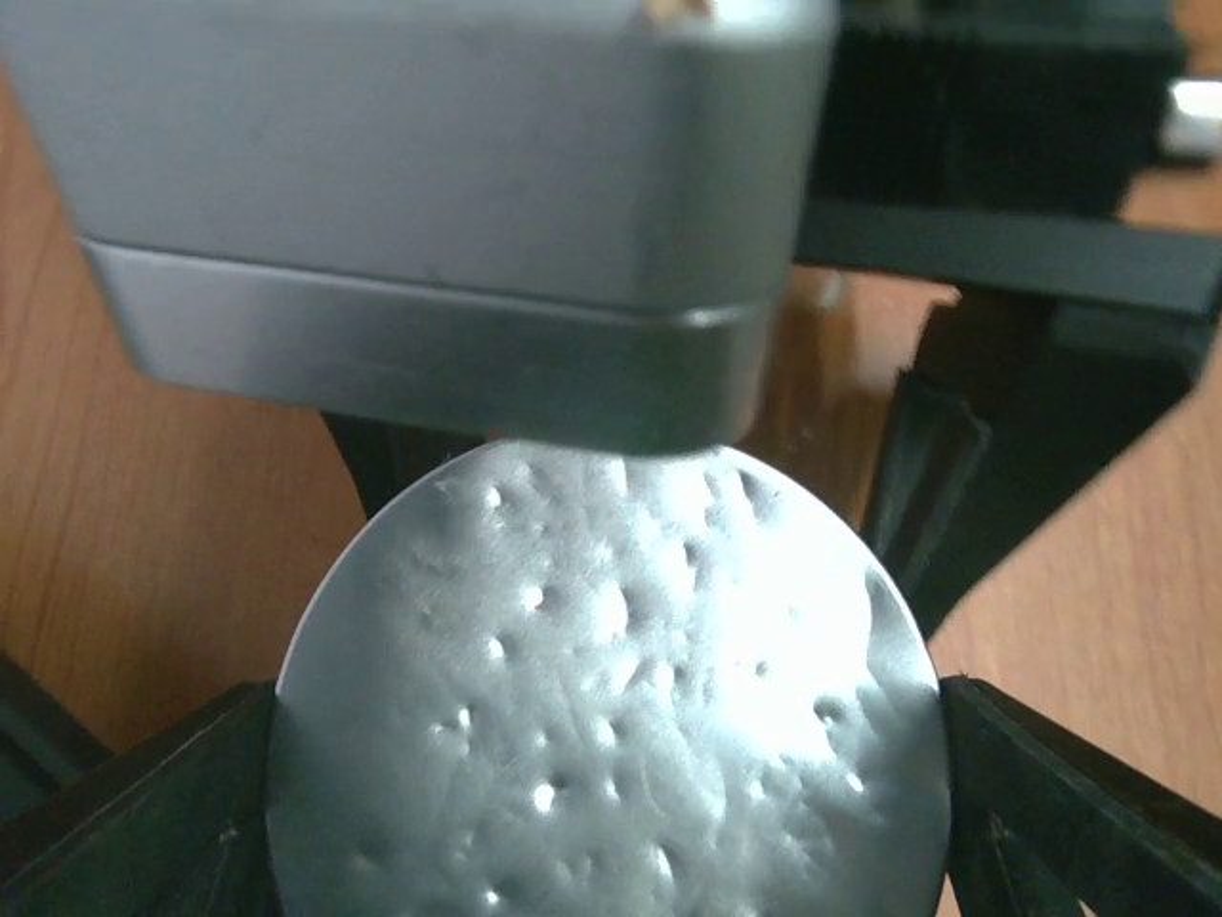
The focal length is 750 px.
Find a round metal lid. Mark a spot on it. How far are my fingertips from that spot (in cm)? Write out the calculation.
Where the fingertips would meet: at (609, 731), depth ≈ 9.5 cm
Round metal lid: at (587, 682), depth ≈ 9.3 cm
Forward = object depth - fingertip depth = 9.3 - 9.5 = -0.2 cm
Right of the fingertips ≈ -0.3 cm
Down from the fingertips ≈ -0.7 cm
Total distance = √(forward² + right² + down²) = √((-0.2)² + (-0.3)² + (-0.7)²) = 0.8 cm
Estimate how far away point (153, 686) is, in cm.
15.9
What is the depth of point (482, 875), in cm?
8.3
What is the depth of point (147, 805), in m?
0.062
